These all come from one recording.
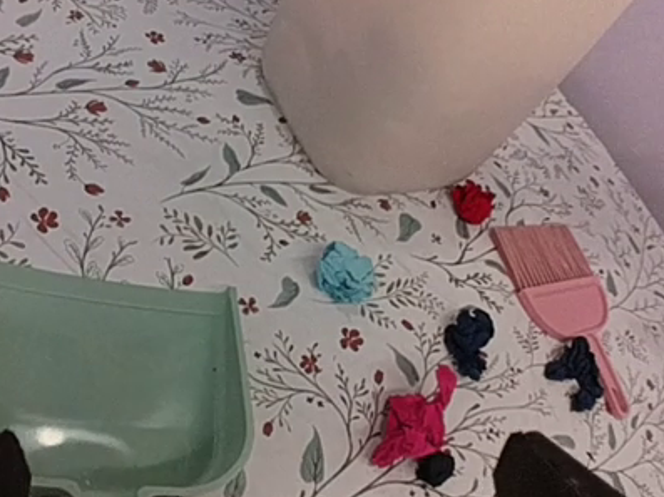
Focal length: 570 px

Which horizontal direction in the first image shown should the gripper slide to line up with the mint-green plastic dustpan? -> left
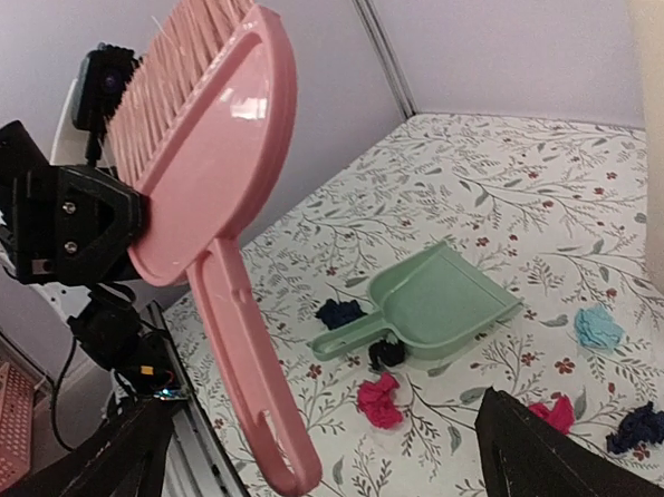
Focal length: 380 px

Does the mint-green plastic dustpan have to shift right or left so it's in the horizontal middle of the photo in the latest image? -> left
